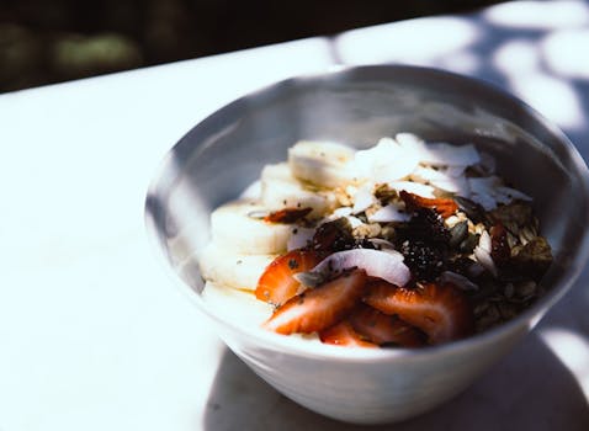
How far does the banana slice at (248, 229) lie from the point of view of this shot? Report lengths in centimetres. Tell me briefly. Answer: Estimated at 43.5 centimetres.
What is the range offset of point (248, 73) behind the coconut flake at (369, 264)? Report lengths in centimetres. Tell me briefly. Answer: Something like 16.7 centimetres.
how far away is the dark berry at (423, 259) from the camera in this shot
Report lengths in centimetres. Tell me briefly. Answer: I'd say 40.8 centimetres.
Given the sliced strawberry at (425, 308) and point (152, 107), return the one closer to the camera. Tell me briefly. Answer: the sliced strawberry at (425, 308)
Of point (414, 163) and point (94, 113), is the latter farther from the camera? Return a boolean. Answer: true
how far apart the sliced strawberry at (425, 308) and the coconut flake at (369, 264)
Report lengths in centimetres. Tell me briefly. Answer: Close to 3.2 centimetres.
